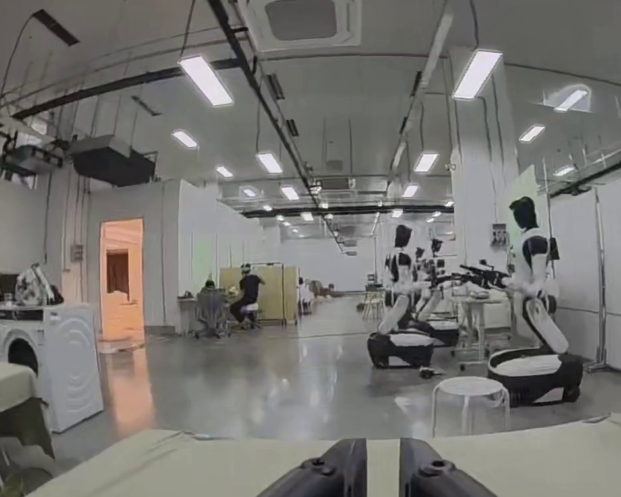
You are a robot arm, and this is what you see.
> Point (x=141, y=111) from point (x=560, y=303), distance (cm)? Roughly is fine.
927 centimetres
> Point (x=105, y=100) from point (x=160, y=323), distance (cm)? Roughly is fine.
489 centimetres
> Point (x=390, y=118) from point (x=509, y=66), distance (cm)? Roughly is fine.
306 centimetres
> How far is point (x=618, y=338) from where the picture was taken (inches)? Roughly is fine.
99 inches
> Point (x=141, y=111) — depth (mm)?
8234 millimetres
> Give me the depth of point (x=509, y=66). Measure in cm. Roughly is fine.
627 centimetres
